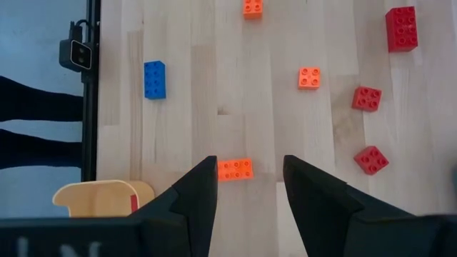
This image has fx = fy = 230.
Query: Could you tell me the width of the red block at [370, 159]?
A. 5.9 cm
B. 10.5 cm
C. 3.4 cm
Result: C. 3.4 cm
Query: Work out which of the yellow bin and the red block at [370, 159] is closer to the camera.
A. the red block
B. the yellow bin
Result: A. the red block
